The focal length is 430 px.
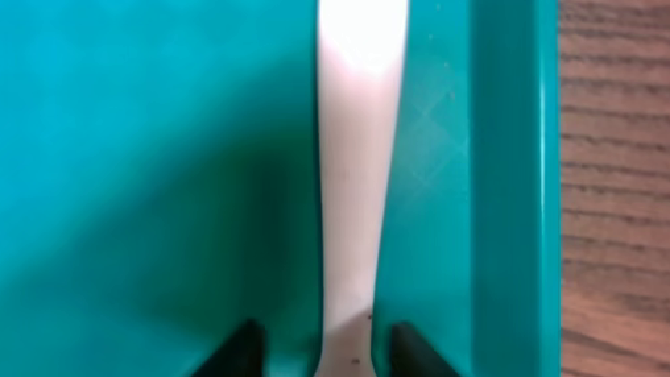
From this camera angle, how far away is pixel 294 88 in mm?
114

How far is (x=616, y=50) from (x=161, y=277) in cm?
13.9

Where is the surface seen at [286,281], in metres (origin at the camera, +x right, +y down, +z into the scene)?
(-0.013, 0.025, 0.115)

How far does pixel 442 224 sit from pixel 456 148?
20 mm

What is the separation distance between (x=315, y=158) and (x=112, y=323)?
71 mm

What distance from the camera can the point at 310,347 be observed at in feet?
0.376

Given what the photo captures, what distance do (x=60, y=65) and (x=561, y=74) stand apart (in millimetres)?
136

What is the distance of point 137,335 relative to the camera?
0.115m

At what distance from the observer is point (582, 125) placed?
11.8cm

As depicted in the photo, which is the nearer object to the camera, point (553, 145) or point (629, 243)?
point (553, 145)

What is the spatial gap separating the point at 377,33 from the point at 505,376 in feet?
0.302

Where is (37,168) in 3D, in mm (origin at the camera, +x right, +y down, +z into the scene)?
(-81, -6, 113)

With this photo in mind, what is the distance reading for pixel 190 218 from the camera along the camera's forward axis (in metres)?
0.115

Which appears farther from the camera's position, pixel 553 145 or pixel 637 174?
pixel 637 174

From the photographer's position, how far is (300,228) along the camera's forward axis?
0.115 metres

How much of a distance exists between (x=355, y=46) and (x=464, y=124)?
0.035m

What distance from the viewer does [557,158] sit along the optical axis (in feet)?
0.320

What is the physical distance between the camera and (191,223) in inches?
4.51

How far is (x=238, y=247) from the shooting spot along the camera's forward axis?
11.5 cm

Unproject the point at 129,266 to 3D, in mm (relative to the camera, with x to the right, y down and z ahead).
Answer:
(-56, 21, 115)
